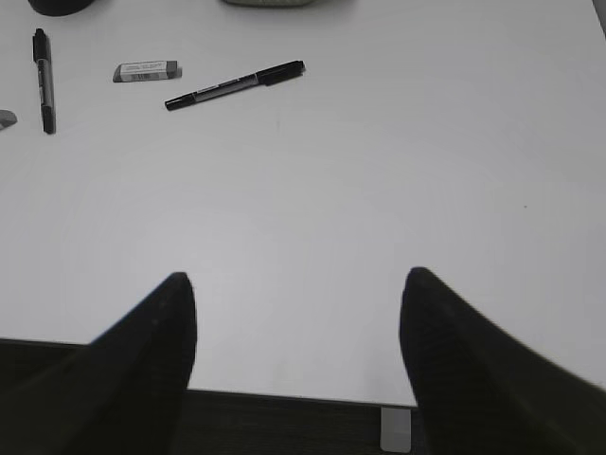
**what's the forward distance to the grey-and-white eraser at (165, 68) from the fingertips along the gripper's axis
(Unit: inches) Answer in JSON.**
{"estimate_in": 14.6}

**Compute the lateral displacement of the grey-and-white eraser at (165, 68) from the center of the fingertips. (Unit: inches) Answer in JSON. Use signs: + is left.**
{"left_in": 4.8}

